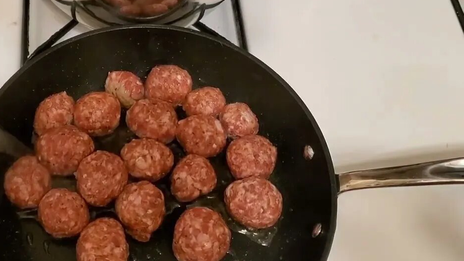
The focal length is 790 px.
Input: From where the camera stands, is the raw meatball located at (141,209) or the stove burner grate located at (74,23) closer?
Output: raw meatball
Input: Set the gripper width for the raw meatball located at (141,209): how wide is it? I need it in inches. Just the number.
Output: 1.5
